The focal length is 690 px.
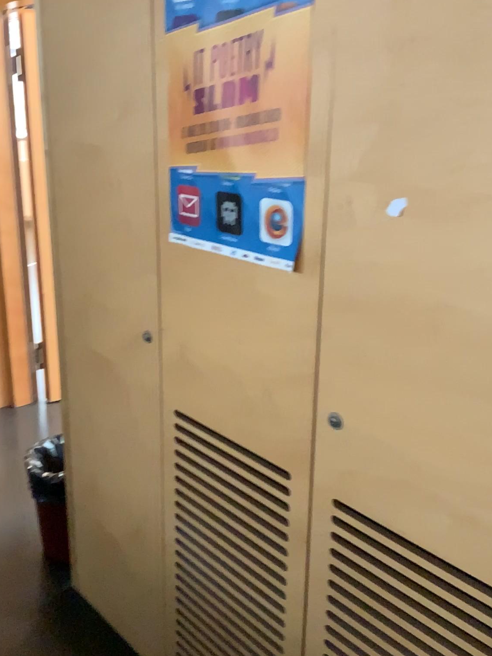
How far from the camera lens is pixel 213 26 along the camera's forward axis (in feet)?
4.41

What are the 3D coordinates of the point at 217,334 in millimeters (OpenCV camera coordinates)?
(-64, 15, 1536)

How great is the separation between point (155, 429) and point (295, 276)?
0.70 m

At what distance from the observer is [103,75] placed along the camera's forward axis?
1.69 m

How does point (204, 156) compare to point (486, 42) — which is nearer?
point (486, 42)

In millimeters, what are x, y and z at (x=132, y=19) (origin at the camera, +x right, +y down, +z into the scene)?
(-256, -695, 1553)

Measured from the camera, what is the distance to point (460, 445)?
109 cm

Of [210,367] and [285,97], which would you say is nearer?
[285,97]

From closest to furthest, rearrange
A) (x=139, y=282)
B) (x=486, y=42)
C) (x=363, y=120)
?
(x=486, y=42), (x=363, y=120), (x=139, y=282)

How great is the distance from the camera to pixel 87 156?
182 centimetres

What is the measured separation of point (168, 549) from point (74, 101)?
1.23 meters

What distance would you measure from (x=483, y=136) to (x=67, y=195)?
128 cm

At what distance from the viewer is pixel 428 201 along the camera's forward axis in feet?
3.46

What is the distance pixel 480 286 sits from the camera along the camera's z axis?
39.8 inches

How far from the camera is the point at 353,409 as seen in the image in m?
1.26

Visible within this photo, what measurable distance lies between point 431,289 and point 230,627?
1093 millimetres

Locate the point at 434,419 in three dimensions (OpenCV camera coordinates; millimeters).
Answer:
(308, 149, 1124)

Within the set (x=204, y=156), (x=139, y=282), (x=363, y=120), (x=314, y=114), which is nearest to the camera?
(x=363, y=120)

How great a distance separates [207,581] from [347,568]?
54cm

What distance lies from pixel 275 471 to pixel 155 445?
0.47 metres

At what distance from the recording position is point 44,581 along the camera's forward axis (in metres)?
2.43

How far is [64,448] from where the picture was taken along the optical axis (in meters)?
2.28

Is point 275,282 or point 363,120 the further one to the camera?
point 275,282
